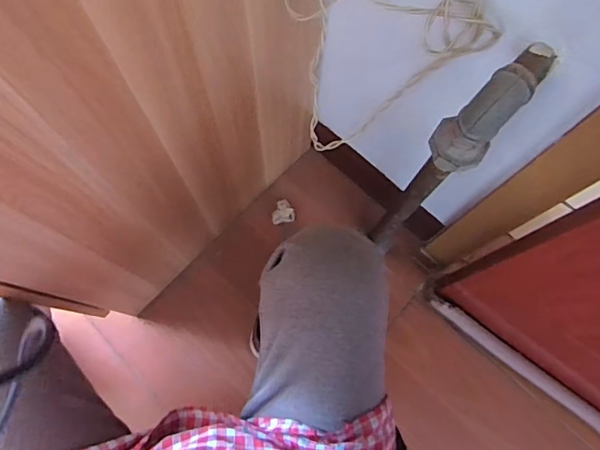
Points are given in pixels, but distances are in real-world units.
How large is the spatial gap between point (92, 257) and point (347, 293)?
0.34m

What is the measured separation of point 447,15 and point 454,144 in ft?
0.42

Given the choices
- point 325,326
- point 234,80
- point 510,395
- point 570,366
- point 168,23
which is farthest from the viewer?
point 510,395

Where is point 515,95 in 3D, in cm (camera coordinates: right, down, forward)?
(19.2, -11.7, 42.3)

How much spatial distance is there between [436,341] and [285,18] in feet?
2.14

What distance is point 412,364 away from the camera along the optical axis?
92.2cm

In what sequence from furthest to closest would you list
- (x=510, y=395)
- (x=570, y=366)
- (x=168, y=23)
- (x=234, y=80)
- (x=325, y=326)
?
1. (x=510, y=395)
2. (x=570, y=366)
3. (x=234, y=80)
4. (x=325, y=326)
5. (x=168, y=23)

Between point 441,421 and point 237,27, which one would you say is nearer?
point 237,27

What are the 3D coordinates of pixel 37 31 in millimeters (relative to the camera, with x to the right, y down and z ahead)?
(-176, -129, 301)

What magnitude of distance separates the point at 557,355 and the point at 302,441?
0.53m

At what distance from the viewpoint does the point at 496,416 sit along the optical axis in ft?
2.88

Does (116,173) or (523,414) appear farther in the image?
(523,414)

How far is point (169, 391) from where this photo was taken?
91.1 centimetres

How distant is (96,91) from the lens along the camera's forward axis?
389 mm

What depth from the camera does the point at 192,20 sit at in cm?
41.8

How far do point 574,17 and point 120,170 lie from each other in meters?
0.46

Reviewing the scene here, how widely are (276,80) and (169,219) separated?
0.26 meters

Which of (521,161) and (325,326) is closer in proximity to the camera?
(325,326)

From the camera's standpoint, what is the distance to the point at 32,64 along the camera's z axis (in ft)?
1.04

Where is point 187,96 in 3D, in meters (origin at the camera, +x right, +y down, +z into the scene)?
(-0.125, -0.142, 0.507)

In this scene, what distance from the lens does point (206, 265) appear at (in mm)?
965

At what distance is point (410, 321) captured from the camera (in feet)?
3.02

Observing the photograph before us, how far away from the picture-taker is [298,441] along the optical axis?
491 millimetres
